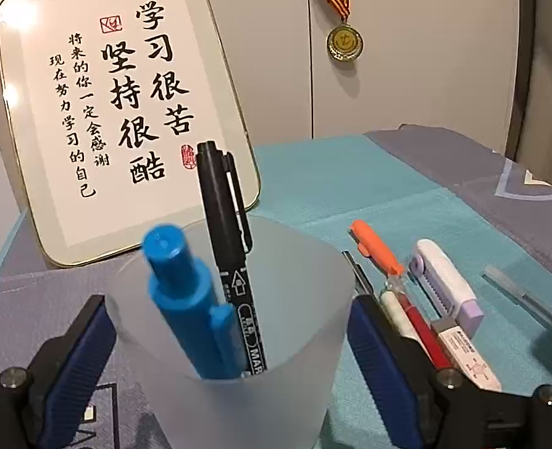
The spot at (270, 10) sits 54.0 cm from the camera.
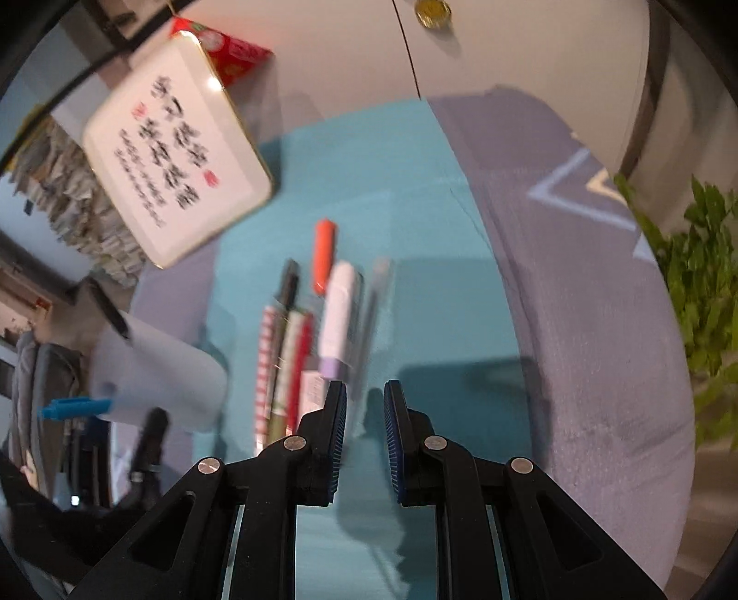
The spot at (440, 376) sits 16.2 cm from the camera.
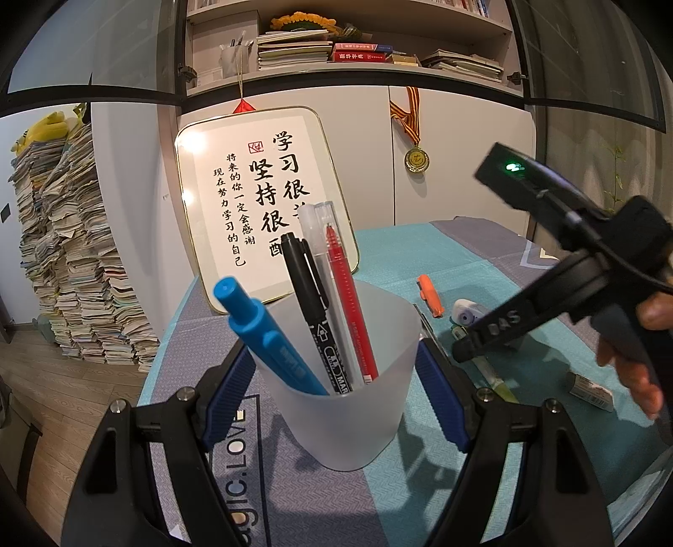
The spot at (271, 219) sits 28.3 cm from the camera.
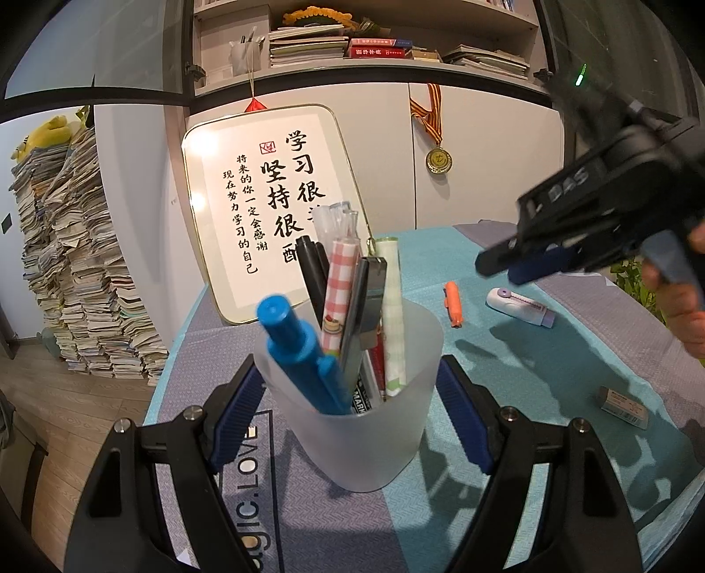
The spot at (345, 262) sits 9.0 cm from the camera.
